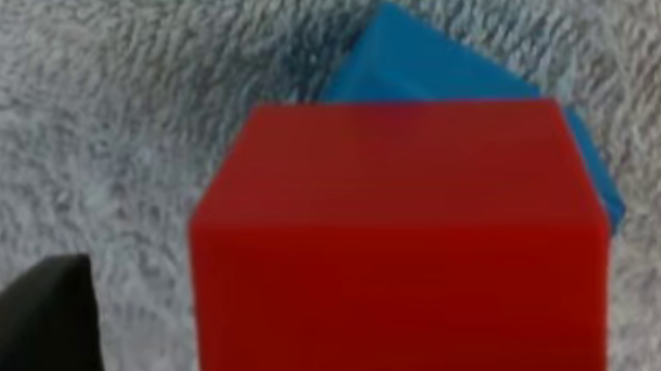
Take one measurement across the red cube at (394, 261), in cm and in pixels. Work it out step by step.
Physical span ≈ 3.6 cm
Endpoints: (192, 261), (606, 261)
Span in the image = 606 - 192 = 414 px
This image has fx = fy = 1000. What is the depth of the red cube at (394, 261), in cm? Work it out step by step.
Depth = focal length × physical span / span in the image = 1000 × 3.6 / 414 = 8.7 cm
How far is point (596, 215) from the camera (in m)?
0.087
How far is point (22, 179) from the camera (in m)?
0.174
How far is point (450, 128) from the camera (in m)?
0.111
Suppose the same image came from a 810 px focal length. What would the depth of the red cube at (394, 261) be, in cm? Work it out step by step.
Depth = focal length × physical span / span in the image = 810 × 3.6 / 414 = 7.0 cm
